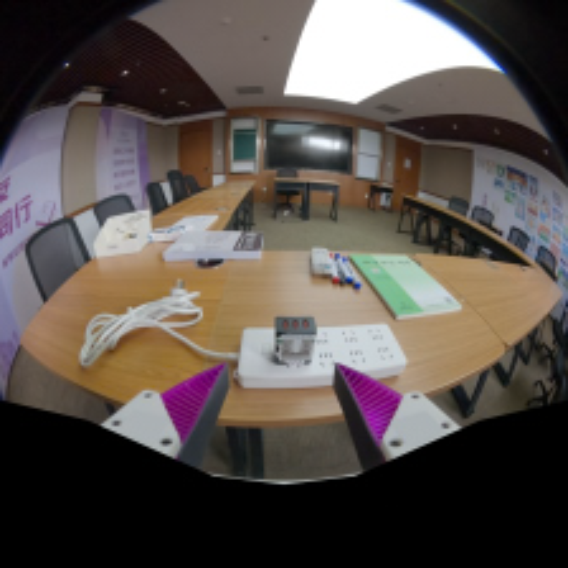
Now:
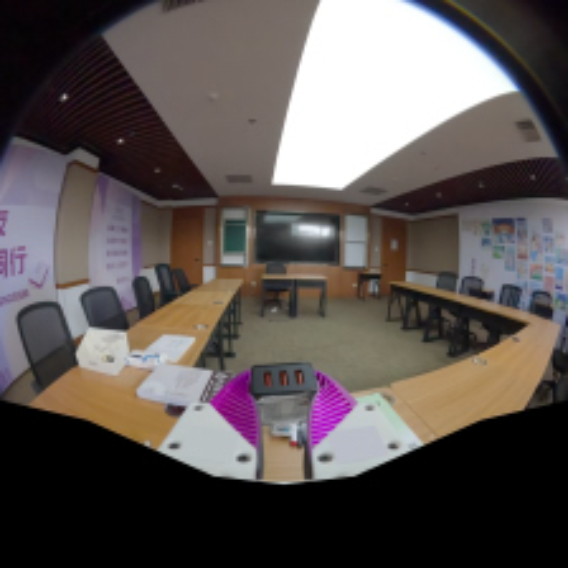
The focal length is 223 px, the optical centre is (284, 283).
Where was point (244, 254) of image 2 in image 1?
[255, 161]
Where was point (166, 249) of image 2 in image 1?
[173, 163]
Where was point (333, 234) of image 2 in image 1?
[345, 147]
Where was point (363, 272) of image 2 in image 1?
[376, 184]
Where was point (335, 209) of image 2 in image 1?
[349, 122]
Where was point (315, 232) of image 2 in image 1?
[327, 143]
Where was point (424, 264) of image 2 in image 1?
[437, 188]
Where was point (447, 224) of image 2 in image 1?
[462, 156]
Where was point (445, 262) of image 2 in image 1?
[457, 190]
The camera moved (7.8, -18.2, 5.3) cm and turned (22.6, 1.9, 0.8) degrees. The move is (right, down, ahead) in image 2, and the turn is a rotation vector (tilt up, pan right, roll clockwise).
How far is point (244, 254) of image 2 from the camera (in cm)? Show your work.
Same point in image 1: (255, 161)
Lens distortion: too large to triangulate
Depth by eye ≈ 572.9 cm
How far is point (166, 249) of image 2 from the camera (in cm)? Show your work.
Same point in image 1: (173, 163)
Lens distortion: too large to triangulate
Depth by eye ≈ 545.9 cm
